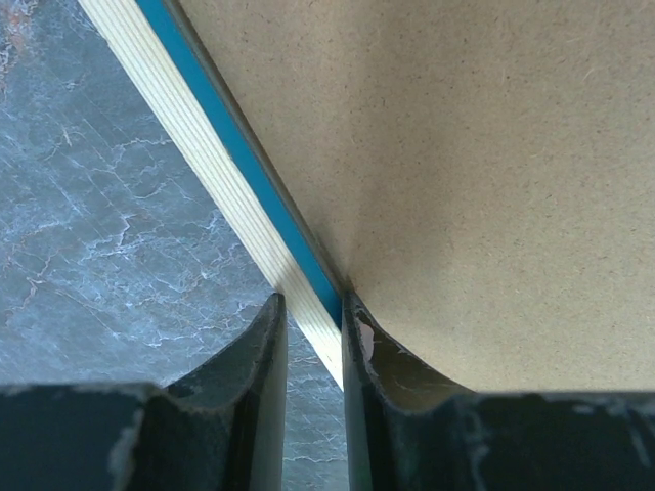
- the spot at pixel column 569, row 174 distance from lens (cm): 10.9
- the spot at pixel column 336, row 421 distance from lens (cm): 22.7
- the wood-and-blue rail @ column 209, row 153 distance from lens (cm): 13.6
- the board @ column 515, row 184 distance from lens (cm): 11.5
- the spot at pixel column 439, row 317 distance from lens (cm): 15.2
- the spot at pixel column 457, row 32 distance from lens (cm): 9.8
